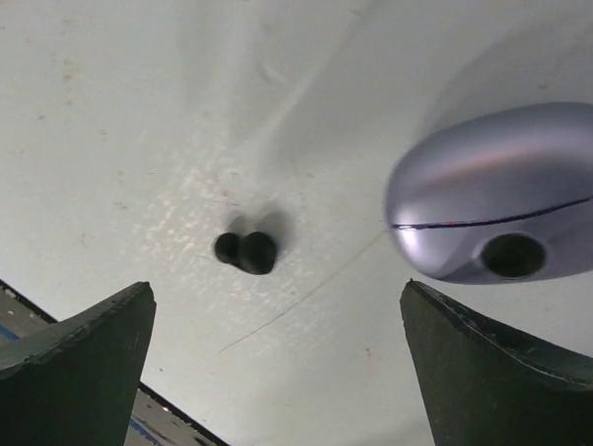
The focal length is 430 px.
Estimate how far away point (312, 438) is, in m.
0.26
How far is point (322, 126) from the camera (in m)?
0.14
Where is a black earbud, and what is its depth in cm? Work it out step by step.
Position in the image: (250, 252)
Endpoints: (214, 253), (277, 253)
Apparent span = 277 - 214 = 63 px
True span ≈ 2.6 cm
Distance = focal length · true span / apparent span = 430 · 2.6 / 63 = 17.7 cm
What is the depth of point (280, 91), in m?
0.13
